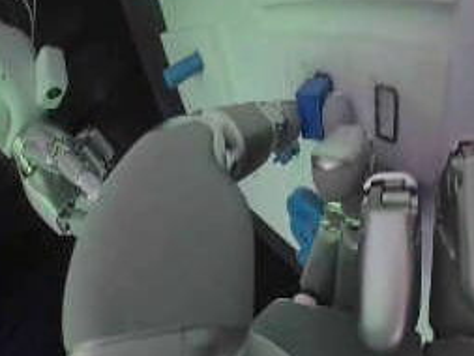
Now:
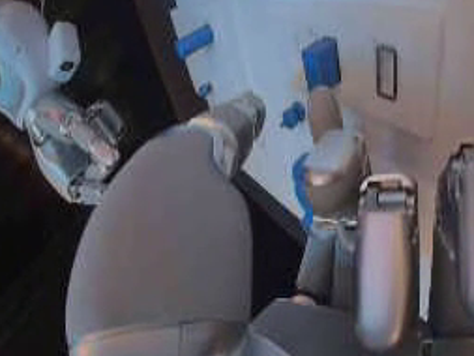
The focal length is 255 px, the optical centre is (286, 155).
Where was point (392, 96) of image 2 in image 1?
[392, 138]
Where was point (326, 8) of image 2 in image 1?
[320, 41]
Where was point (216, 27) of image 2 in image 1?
[205, 55]
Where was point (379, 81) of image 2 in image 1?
[378, 122]
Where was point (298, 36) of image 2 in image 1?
[291, 71]
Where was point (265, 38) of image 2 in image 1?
[255, 70]
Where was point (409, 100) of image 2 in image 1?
[410, 143]
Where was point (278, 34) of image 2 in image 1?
[269, 67]
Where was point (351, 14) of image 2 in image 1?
[347, 48]
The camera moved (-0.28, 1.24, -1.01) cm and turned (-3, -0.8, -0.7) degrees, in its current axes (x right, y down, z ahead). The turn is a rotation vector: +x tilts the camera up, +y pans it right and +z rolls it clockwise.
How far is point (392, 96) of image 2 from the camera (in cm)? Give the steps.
Same point in image 1: (392, 138)
Lens distortion: too large to triangulate
Depth by eye ≈ 12.3 cm
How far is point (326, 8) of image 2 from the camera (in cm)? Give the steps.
Same point in image 1: (320, 41)
Lens distortion: too large to triangulate
Depth by eye ≈ 12.9 cm
